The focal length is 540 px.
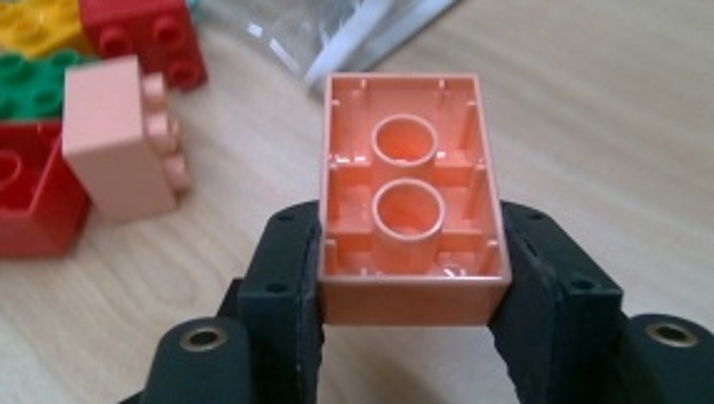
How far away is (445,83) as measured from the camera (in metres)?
0.11

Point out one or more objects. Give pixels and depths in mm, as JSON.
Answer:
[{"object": "orange brick", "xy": [408, 188], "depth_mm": 93}]

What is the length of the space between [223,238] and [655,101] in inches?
5.85

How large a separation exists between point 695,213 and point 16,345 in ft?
0.61

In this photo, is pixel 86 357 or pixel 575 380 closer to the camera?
pixel 575 380

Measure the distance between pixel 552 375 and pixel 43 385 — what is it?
11.7 centimetres

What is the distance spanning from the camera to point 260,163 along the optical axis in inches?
6.64

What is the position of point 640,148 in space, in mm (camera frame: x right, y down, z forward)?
(89, -17, 170)

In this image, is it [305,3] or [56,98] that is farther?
[305,3]

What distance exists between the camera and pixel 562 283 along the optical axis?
7.1cm

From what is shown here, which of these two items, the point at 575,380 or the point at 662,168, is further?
the point at 662,168

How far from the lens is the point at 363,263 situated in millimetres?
95

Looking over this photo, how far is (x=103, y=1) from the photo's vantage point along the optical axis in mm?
167

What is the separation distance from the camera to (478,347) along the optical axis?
13.2 centimetres

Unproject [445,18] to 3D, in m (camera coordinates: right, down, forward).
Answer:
(0.034, -0.071, 0.211)

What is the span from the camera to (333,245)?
0.09m

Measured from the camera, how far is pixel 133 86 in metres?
0.14

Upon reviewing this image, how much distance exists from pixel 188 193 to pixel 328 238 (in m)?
0.08
